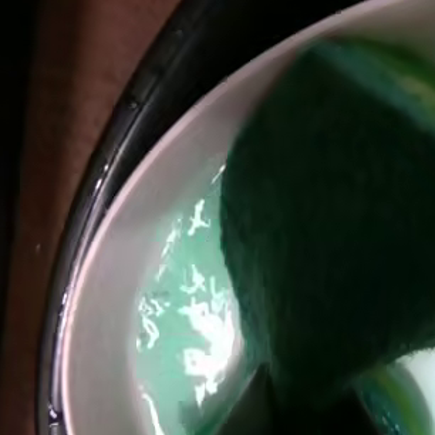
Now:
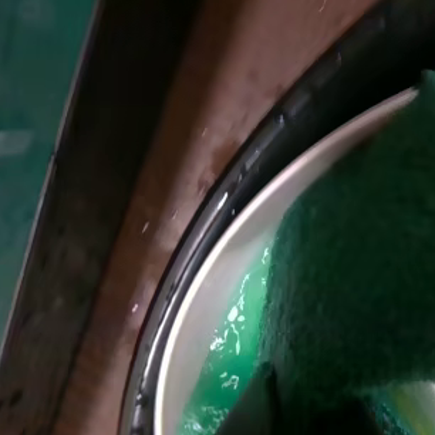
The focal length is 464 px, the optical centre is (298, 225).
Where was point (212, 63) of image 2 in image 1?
[65, 69]
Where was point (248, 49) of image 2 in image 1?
[98, 49]
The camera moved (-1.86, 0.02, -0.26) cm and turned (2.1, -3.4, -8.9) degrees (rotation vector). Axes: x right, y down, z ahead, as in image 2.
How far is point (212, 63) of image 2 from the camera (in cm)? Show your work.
In image 1: (65, 69)
Lens distortion: small
Without the rotation = (65, 69) rotated by (-2.1, 3.4, 8.9) degrees = (125, 61)
Disparity in x = 125 - 212 = -87 px
Pixels from centre = 125 - 298 = -173 px
Depth = (focal length * move right - pixels from centre * move ahead) / disparity = (464 * (-1.86) - (-173) * (-0.26)) / (-87) = (-863.04 - 44.98) / (-87) = -908.02 / (-87) = 10.4 cm
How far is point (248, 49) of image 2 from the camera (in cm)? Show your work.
In image 1: (98, 49)
Lens distortion: small
Without the rotation = (98, 49) rotated by (-2.1, 3.4, 8.9) degrees = (159, 46)
Disparity in x = 159 - 248 = -89 px
Pixels from centre = 159 - 298 = -139 px
Depth = (focal length * move right - pixels from centre * move ahead) / disparity = (464 * (-1.86) - (-139) * (-0.26)) / (-89) = (-863.04 - 36.14) / (-89) = -899.18 / (-89) = 10.1 cm
